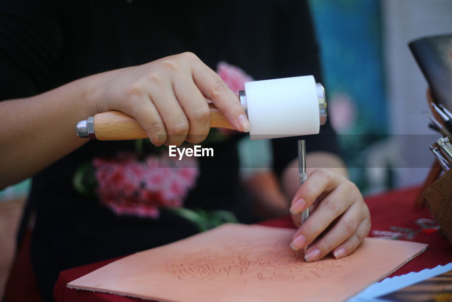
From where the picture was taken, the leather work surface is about 0.453 metres away.
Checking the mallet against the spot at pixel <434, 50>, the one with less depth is the mallet.
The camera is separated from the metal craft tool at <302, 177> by 0.480 metres.
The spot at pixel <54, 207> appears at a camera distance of 0.645 metres.
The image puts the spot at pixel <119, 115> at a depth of 0.448 metres.
